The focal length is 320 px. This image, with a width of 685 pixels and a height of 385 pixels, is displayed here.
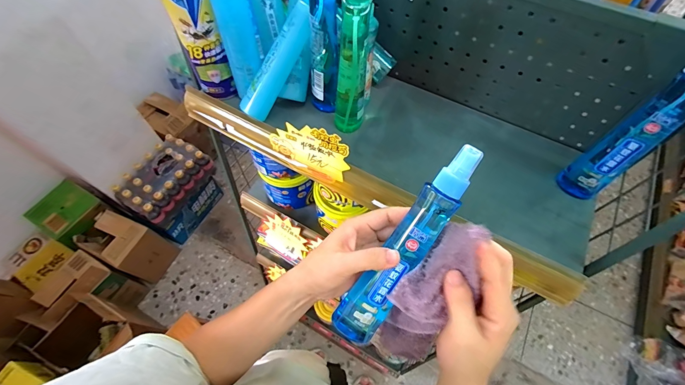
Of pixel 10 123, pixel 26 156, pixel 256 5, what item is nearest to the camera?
pixel 256 5

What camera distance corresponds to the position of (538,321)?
1430 mm

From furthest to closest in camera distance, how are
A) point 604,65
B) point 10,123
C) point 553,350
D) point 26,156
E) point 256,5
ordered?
point 553,350, point 26,156, point 10,123, point 256,5, point 604,65

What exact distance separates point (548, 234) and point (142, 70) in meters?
1.610

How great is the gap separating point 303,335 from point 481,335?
127.2cm

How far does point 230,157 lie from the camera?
1746 mm

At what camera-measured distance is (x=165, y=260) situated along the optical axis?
1480 mm

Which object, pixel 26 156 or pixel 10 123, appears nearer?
pixel 10 123

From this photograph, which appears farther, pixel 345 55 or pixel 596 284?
pixel 596 284

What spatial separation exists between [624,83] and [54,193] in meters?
1.751

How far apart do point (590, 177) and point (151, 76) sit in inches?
65.81

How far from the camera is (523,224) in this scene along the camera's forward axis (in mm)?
407

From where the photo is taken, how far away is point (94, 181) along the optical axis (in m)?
1.391

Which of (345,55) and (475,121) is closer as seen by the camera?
(345,55)

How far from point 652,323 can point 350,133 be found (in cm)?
166.2

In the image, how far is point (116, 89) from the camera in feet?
4.130

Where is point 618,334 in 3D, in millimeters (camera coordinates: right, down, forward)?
(1241, 637, 1421)

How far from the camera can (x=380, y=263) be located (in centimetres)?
29.5

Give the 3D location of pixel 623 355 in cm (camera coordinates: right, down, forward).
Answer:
(121.1, 70.5, 136.5)

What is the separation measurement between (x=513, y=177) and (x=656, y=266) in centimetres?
150.8

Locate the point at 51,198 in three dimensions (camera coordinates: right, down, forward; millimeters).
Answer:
(-1154, 24, 1274)

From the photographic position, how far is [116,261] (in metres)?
1.217

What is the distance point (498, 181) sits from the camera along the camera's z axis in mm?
443
